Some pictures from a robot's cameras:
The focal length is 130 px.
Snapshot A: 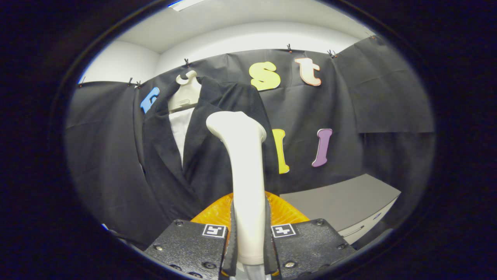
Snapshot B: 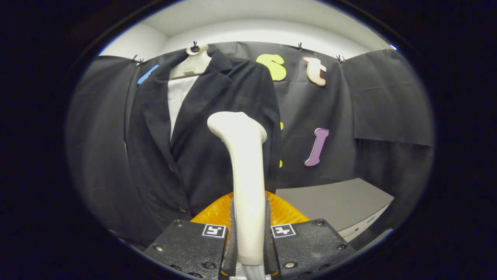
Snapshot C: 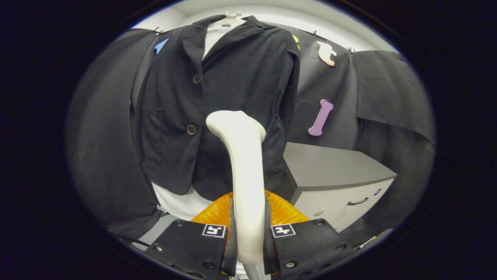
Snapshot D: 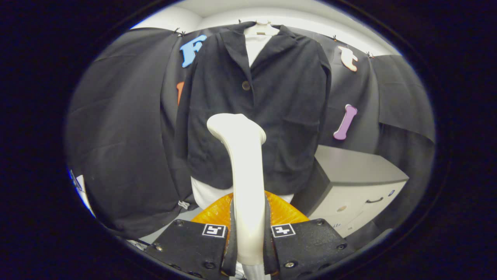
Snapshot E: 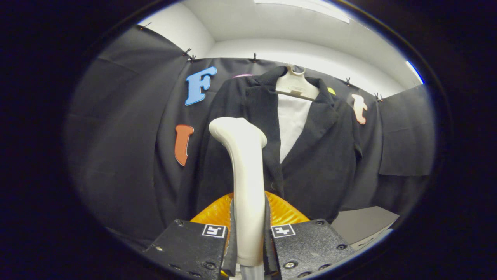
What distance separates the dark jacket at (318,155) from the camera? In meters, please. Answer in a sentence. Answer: The z-distance from the camera to the dark jacket at (318,155) is 0.216m.
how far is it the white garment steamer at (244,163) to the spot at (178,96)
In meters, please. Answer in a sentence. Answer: The distance separating the white garment steamer at (244,163) and the spot at (178,96) is roughly 0.913m.
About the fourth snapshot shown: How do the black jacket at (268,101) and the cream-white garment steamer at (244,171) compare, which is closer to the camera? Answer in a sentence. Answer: From the camera's viewpoint, the closer of the black jacket at (268,101) and the cream-white garment steamer at (244,171) is the cream-white garment steamer.
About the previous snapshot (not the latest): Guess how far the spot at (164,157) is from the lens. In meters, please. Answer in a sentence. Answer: The spot at (164,157) has a depth from the camera of 0.857m.
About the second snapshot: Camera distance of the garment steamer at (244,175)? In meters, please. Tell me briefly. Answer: The scene depth at the garment steamer at (244,175) is 0.111m.
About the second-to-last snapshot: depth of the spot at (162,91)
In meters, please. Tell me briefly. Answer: The spot at (162,91) appears at a camera distance of 0.702m.
